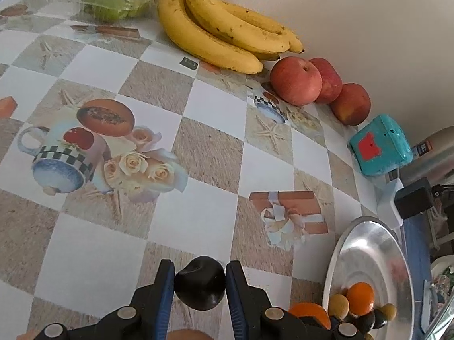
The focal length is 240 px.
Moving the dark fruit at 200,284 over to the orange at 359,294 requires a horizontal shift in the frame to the right.
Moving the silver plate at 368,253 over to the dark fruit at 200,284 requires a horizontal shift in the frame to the left.
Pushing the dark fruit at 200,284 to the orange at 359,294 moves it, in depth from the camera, farther
